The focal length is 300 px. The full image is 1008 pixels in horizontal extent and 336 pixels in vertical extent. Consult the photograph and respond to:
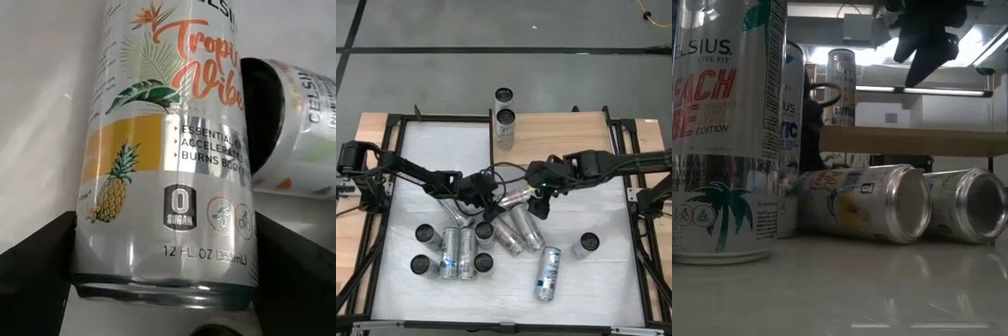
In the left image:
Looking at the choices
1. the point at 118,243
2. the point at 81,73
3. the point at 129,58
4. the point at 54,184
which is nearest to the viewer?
the point at 118,243

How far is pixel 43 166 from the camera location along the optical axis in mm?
127

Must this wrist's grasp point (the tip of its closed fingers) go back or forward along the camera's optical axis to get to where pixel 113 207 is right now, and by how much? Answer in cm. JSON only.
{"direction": "back", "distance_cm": 2.7}

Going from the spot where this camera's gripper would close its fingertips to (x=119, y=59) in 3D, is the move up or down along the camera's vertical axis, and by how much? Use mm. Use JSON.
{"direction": "up", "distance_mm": 58}

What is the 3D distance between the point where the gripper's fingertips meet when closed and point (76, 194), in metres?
0.04

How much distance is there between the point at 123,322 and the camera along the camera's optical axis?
12.2 centimetres

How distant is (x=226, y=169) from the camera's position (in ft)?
0.29

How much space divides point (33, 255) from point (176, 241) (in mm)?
35

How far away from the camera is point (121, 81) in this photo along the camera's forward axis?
9.8cm

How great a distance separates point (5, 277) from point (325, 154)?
0.392 feet

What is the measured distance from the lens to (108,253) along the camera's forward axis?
7.8 cm

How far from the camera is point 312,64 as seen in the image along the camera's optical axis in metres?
0.26

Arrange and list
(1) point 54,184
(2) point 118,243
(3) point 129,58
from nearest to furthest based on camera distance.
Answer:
(2) point 118,243 < (3) point 129,58 < (1) point 54,184

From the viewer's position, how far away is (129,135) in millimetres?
89

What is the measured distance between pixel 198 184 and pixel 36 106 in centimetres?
9.2

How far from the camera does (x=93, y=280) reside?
0.08m

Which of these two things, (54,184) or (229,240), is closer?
(229,240)

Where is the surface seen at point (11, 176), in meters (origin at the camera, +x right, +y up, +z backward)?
(-0.066, -0.004, -0.118)

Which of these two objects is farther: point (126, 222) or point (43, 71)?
point (43, 71)

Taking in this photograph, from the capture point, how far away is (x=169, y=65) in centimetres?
9.7

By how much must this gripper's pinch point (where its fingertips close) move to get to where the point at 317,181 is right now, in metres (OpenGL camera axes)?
(0.067, 0.015, -0.023)

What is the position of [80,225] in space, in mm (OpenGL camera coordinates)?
(-27, -17, -87)

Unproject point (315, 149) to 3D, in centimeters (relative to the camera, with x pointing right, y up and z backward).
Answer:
(5.5, 0.7, -12.3)

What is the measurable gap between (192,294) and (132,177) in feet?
0.11

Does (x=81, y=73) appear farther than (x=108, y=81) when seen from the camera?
Yes

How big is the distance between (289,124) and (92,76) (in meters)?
0.10
